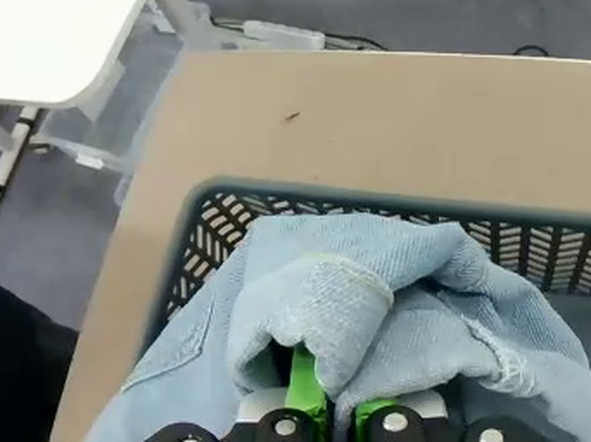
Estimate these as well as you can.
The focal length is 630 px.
The camera sees pixel <502, 373> at a depth of 12.8 centimeters.
Checking pixel <187, 156> against pixel <31, 325>, the one with less depth is pixel <187, 156>.
The camera sees pixel <405, 42> at a depth of 162.2 centimeters.
In the comparison between pixel <242, 18> and pixel <92, 351>, the closer to the camera is pixel <92, 351>.
The camera is separated from pixel <192, 109> by 57.9 centimeters.
distance from pixel <242, 18> to pixel <405, 42> is roughly 52.6 centimeters
The segment joining pixel <187, 156> and pixel <31, 325> has a length of 31.3 centimeters.
